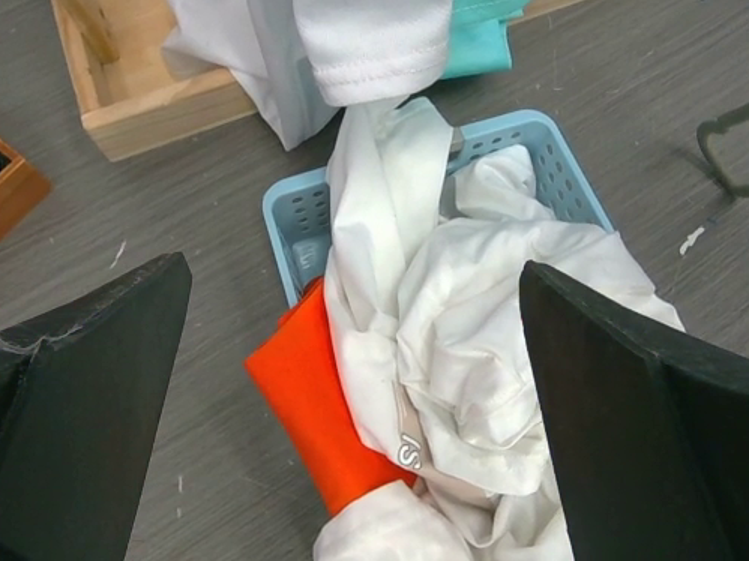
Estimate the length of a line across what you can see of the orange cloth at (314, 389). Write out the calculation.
True size ≈ 9.9 cm
Edges: (281, 320), (365, 493)
Apparent size = √((365 - 281)² + (493 - 320)²) = 192 px
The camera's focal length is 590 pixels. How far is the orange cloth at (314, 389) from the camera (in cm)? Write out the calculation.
Distance = focal length × true size / apparent size = 590 × 9.9 / 192 = 30.4 cm
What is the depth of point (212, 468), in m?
0.394
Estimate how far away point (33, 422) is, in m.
0.080
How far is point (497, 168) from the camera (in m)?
0.424
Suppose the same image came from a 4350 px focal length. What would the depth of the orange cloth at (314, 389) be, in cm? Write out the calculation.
Distance = focal length × true size / apparent size = 4350 × 9.9 / 192 = 224.3 cm
